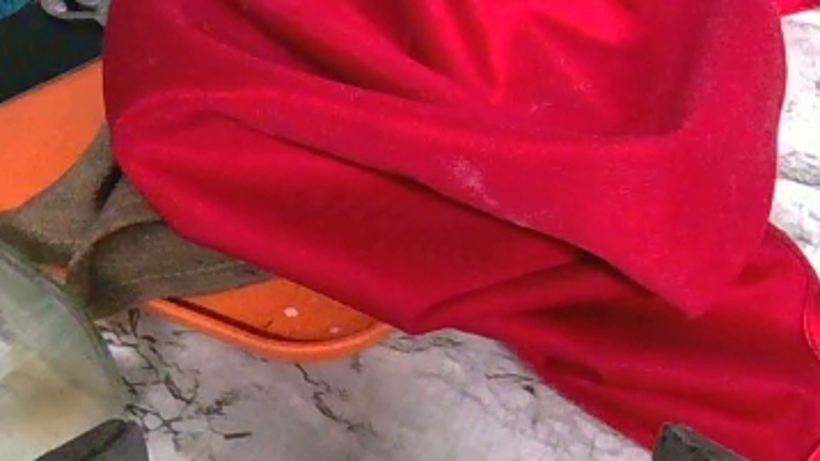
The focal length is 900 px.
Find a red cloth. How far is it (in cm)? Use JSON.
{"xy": [443, 33], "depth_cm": 24.9}
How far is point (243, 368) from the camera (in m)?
0.25
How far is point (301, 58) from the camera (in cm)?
24.9
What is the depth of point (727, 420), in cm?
23.7
